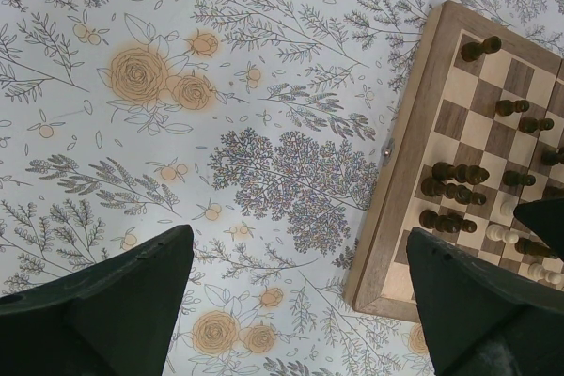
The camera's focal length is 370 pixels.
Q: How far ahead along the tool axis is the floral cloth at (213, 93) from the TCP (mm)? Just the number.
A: 165
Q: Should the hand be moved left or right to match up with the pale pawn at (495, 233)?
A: right
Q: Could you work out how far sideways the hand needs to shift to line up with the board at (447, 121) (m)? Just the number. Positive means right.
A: +0.133
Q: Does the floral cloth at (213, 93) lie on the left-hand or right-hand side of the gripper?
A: left
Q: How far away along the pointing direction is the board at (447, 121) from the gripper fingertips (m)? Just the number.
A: 0.178
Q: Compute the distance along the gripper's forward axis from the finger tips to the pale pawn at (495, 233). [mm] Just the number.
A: 115
